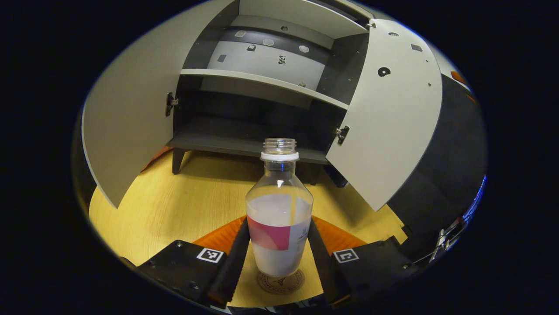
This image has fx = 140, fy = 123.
Input: Is the uncapped bottle at [279, 218] less than 2 inches from the camera? True or false?
Output: False
Input: Measure the cabinet at [262, 88] to the yellow wooden table at [183, 201], straight line. I need it in inches.
Output: 18.4
Input: Looking at this photo, what's the depth of the spot at pixel [304, 211], in inches?
Output: 4.0
